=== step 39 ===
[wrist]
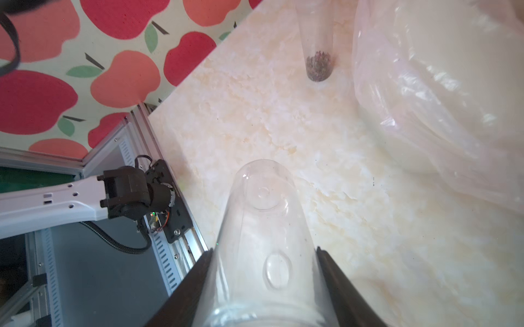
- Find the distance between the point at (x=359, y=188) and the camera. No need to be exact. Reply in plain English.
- Maybe 334 mm.
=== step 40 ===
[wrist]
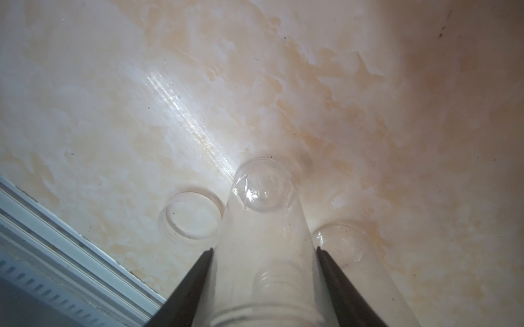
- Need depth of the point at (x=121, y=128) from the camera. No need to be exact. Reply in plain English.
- It's about 146 mm away.
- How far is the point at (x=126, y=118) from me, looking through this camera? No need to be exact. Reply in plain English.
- The depth is 143 mm.
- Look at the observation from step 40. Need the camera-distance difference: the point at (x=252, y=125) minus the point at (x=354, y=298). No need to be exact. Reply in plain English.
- About 79 mm further away.
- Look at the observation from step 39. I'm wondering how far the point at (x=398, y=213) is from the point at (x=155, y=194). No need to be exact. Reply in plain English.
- I get 471 mm.
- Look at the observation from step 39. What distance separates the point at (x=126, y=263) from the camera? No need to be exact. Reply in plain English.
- 462 mm or so.
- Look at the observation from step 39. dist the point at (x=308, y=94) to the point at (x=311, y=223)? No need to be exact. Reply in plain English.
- Estimated: 255 mm.
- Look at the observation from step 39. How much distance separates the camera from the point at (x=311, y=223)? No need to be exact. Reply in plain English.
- The depth is 347 mm.
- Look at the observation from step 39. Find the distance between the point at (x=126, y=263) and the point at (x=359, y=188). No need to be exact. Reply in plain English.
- I get 570 mm.
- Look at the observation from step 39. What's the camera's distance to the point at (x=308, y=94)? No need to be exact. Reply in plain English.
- That's 407 mm.
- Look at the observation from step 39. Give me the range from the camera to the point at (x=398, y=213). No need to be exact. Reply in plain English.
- Depth: 308 mm.
